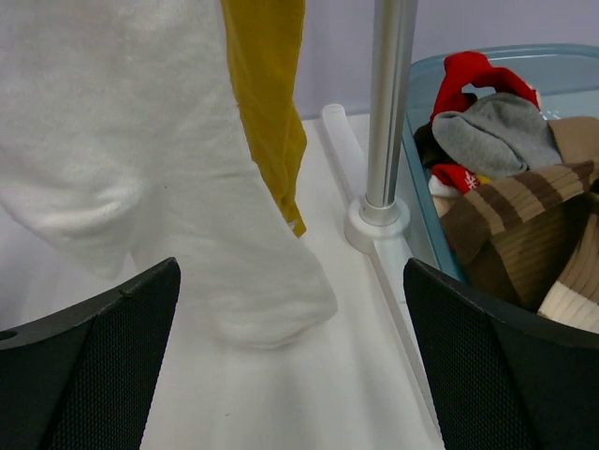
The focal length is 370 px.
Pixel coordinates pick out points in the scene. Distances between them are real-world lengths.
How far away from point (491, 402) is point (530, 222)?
223mm

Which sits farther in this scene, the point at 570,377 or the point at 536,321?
the point at 536,321

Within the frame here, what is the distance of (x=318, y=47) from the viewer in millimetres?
426

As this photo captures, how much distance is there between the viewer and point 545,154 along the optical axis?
0.31 m

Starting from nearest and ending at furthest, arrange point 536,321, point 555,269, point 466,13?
1. point 536,321
2. point 555,269
3. point 466,13

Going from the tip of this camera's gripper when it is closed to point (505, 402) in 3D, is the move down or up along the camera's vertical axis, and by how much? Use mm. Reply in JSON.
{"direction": "down", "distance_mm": 21}

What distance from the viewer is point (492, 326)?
0.09m

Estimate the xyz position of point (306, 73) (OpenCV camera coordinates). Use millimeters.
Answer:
(7, -187, 447)

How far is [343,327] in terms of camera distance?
285 millimetres

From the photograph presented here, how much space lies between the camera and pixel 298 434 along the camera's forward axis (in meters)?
0.24

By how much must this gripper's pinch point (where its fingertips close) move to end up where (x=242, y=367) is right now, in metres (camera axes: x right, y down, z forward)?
(-0.039, 0.084, 0.118)

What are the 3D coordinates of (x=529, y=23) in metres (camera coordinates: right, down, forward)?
(0.280, -0.248, 0.445)

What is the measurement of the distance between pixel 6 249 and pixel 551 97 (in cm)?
59.0

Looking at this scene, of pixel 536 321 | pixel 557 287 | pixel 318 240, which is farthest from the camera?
pixel 318 240

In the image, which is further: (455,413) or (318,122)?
(318,122)

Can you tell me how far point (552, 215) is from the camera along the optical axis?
0.861 ft

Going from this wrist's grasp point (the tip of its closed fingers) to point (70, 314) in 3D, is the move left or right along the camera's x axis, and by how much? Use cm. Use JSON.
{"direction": "left", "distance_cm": 5.3}

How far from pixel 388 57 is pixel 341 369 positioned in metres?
0.21

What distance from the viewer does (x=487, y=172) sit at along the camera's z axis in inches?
12.13

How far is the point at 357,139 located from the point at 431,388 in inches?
13.85

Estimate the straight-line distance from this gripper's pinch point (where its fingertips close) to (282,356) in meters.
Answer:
0.14

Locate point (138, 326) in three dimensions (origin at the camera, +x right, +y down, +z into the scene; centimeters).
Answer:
(-4.9, 3.0, 11.1)

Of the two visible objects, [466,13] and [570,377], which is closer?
[570,377]

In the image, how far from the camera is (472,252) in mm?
244

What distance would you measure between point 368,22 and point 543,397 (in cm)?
43.6

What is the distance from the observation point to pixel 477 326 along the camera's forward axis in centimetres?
9.4

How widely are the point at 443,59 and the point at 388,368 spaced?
1.054ft
